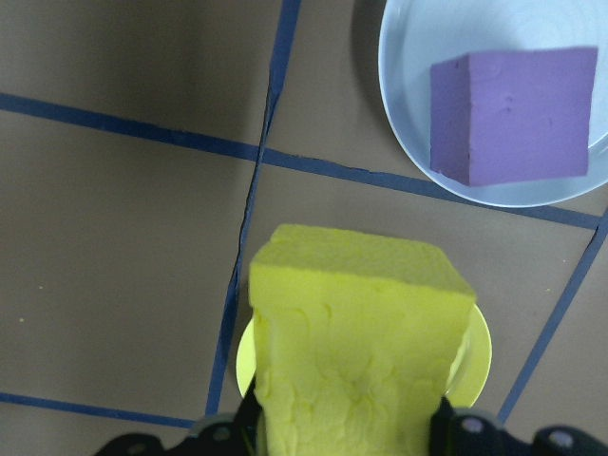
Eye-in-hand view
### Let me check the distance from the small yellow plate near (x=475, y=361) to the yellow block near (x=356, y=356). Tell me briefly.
Just about 9.6 inches.

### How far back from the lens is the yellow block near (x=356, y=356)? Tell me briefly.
About 4.6 inches from the camera.

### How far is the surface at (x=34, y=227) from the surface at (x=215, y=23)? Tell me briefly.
Around 7.0 inches.

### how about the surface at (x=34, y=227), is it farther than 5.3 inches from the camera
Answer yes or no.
Yes.

